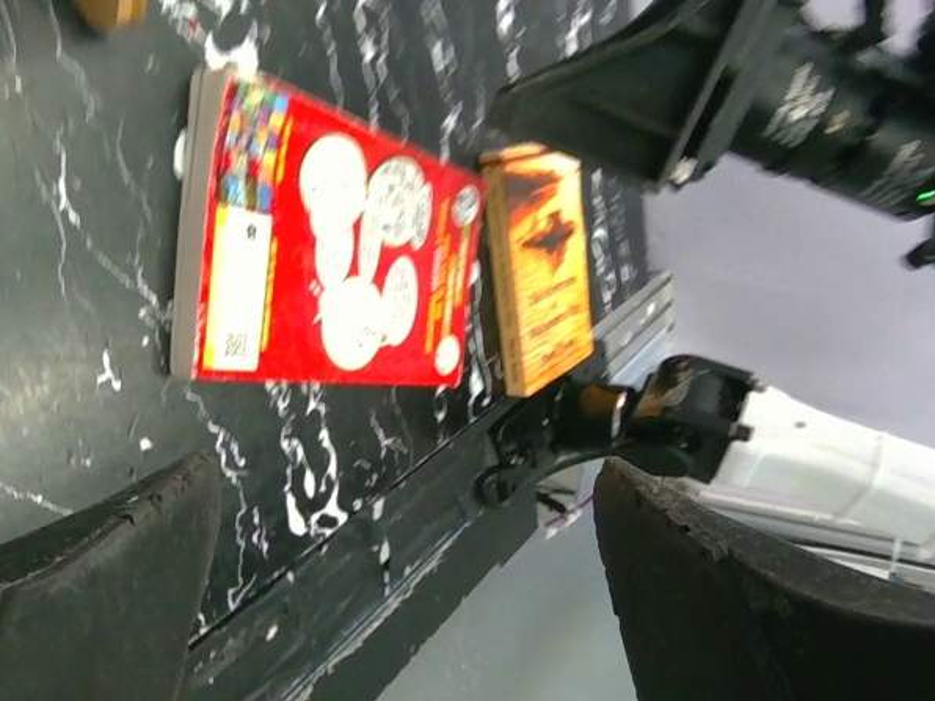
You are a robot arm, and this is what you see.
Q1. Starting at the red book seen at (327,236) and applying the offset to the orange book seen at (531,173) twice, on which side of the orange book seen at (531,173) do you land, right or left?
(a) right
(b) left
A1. a

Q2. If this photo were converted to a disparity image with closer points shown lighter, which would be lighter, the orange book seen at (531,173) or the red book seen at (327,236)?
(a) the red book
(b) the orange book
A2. a

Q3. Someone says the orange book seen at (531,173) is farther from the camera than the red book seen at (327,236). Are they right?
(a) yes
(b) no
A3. a

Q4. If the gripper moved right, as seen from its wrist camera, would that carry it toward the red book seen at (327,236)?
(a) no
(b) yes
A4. a

